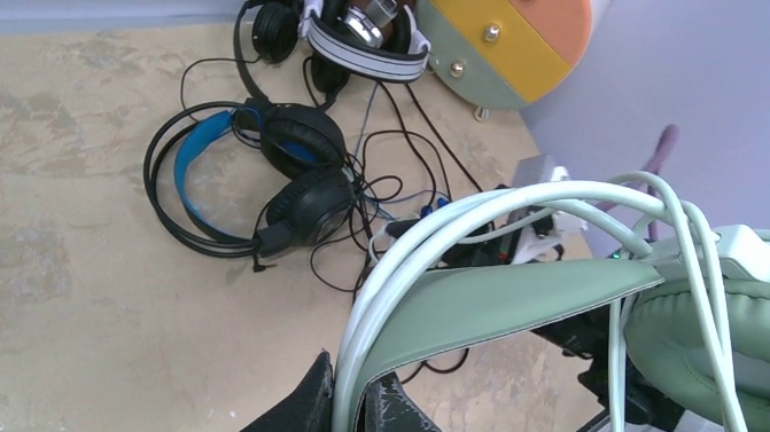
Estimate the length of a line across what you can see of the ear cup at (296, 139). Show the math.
True span ≈ 9.6 cm
Edge pixels: (262, 148), (339, 129)
Span in pixels = √((339 − 262)² + (148 − 129)²) = 79 px
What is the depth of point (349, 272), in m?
0.618
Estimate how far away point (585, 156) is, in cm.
83.1
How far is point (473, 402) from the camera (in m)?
0.639
